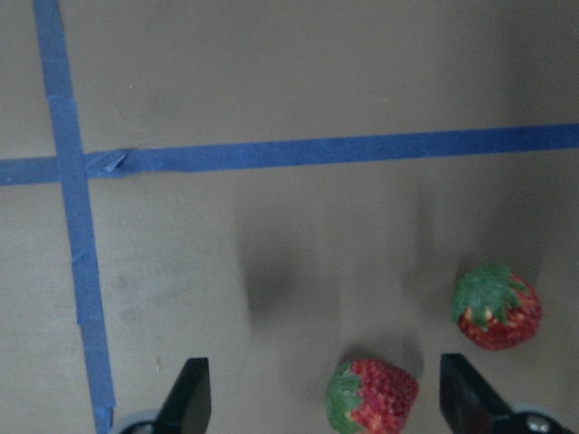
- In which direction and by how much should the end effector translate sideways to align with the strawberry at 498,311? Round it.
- right by 6 cm
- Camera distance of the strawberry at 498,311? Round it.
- 15 cm
